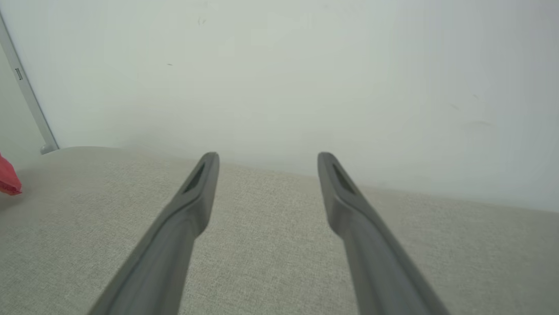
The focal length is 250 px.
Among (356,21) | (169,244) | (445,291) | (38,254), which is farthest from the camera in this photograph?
(356,21)

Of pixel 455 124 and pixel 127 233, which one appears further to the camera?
pixel 455 124

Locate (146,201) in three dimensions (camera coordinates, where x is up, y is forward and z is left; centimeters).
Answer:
(-6.4, 35.7, 19.6)

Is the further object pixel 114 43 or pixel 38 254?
pixel 114 43

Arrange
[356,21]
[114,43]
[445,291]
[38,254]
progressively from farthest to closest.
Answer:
[114,43]
[356,21]
[38,254]
[445,291]

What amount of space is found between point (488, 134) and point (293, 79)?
0.37 m

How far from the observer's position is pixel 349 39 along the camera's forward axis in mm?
443

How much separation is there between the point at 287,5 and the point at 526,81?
421mm

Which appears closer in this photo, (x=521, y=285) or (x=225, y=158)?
(x=521, y=285)

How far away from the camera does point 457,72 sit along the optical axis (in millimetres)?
423

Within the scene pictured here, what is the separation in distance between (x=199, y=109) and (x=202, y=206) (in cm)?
56.4

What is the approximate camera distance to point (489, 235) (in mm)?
306

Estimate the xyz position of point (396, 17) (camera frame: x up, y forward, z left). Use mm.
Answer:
(234, 410, -195)

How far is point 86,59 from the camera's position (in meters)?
0.63

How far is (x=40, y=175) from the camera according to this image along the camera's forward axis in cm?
43.3

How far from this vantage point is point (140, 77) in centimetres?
60.8

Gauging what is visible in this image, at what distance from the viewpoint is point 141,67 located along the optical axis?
1.954 ft

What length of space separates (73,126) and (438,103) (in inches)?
40.51

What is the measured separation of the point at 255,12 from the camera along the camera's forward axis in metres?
0.47

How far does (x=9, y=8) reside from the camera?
0.63 metres

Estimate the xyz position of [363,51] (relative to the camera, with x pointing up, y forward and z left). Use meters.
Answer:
(0.191, 0.448, -0.151)

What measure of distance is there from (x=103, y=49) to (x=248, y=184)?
56.2cm

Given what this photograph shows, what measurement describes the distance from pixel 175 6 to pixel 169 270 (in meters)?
0.60
